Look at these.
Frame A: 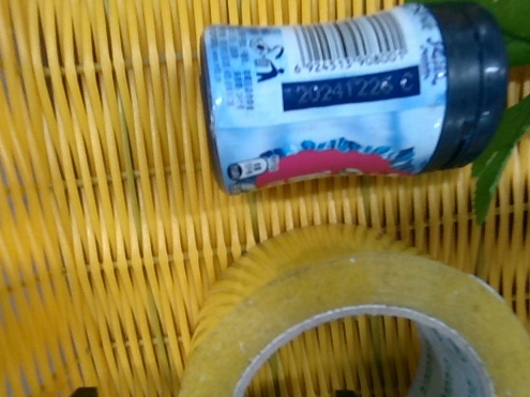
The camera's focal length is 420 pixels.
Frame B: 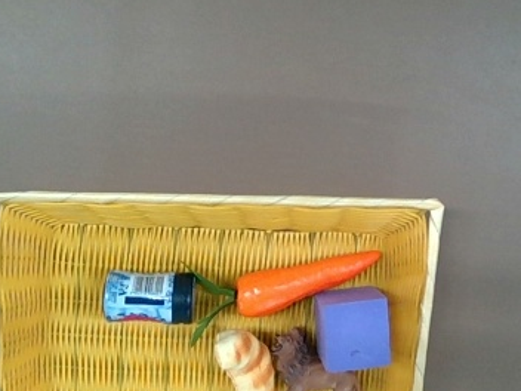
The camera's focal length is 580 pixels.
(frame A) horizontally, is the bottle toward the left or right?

right

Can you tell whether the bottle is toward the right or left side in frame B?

left

